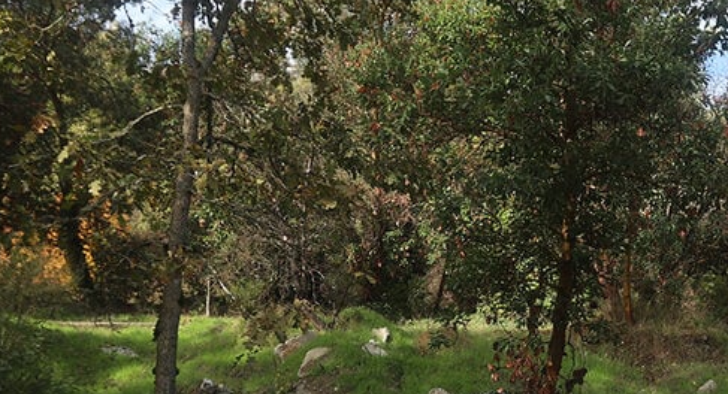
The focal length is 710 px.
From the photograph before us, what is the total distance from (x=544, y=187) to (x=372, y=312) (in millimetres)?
8303

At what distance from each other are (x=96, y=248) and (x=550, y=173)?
3781 millimetres

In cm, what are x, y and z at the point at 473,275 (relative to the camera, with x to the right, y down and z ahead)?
(117, 83, 745)

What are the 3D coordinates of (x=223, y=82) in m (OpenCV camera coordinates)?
(-1.02, -0.87, 6.14)

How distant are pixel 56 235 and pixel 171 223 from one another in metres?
0.79

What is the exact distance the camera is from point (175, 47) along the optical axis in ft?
20.2

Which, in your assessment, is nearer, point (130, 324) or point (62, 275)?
point (62, 275)

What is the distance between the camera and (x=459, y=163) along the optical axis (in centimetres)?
749

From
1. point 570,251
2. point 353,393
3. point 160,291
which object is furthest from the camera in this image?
point 353,393

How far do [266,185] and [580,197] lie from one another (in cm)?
320

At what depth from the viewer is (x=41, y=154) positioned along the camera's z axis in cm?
561

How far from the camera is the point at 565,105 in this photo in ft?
22.6

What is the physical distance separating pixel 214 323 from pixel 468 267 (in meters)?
9.09

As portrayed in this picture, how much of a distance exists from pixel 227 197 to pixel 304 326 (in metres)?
1.13

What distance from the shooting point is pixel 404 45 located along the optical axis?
24.0 ft

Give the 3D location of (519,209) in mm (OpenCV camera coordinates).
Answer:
(1563, 124, 6963)

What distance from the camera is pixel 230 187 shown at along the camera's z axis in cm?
543

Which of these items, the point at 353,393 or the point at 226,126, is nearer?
the point at 226,126

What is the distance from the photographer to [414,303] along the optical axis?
14767 mm

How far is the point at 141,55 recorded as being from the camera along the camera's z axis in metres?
6.27

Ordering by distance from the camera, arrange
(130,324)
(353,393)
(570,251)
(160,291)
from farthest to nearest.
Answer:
(130,324) > (353,393) > (570,251) > (160,291)

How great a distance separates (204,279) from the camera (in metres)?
6.07

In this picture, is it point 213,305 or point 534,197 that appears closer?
point 534,197
